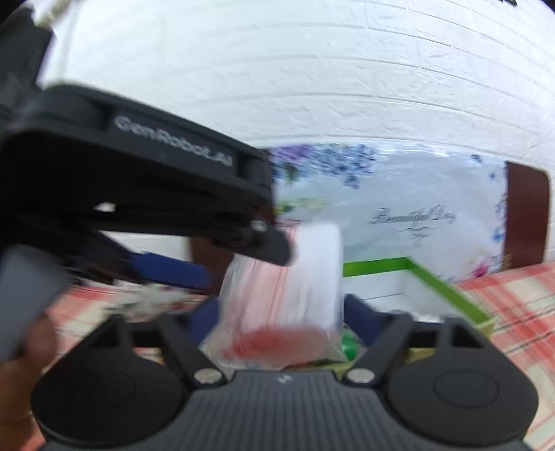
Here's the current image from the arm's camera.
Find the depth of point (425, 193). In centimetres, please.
Looks like 38.4 cm.

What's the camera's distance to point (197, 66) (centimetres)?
About 36.6 cm.

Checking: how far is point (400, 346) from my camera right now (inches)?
That's 2.7 in.

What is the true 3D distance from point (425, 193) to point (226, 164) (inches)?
My estimate is 15.9 in.

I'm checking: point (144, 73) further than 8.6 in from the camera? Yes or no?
Yes

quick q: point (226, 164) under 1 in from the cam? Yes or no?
No

